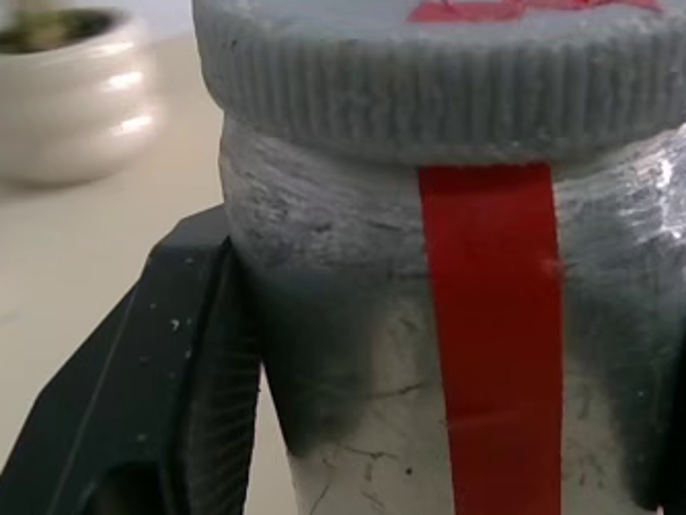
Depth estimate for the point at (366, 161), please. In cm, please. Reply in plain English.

From the viewpoint of this photo, the point at (366, 161) is 6 centimetres away.

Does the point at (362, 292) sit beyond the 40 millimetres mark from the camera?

yes

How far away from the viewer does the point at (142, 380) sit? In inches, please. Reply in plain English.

The camera is separated from the point at (142, 380) by 3 inches.

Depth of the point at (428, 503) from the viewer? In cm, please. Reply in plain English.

The range from the camera to the point at (428, 503) is 8 centimetres.

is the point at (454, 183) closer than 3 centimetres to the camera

no

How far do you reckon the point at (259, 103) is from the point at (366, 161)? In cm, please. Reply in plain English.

The segment joining the point at (259, 103) and the point at (366, 161) has a length of 1 centimetre.

